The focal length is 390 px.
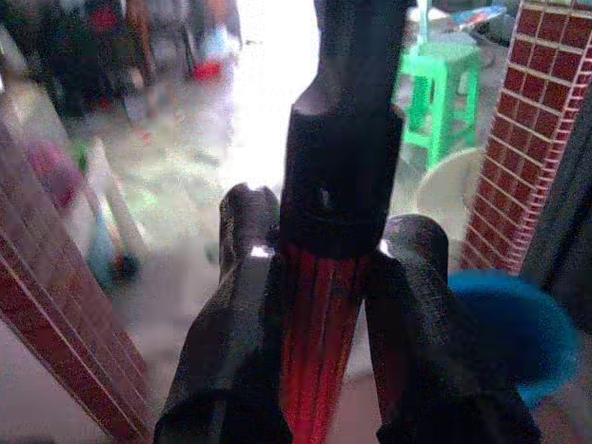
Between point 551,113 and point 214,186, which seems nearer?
point 551,113

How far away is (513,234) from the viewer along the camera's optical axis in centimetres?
79.8

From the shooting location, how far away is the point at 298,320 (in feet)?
0.301

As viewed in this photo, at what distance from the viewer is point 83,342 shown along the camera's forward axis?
0.633 m

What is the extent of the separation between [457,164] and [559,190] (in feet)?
1.548

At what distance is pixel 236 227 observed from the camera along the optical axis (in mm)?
98

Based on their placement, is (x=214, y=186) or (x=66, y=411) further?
(x=214, y=186)

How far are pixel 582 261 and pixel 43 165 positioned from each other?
1.141 meters

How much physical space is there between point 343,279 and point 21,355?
2.348 feet

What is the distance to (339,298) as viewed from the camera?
0.085m

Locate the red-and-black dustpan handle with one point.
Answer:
[332, 185]

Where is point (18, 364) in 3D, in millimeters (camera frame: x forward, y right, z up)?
(619, -446, -229)

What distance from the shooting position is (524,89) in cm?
70.2

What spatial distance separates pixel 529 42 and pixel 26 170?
2.843 ft

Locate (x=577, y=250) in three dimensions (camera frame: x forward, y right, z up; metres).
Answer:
(0.804, 0.591, -0.060)

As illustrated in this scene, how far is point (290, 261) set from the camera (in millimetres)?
84

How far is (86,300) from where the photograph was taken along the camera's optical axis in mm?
682

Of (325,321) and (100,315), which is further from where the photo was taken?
(100,315)
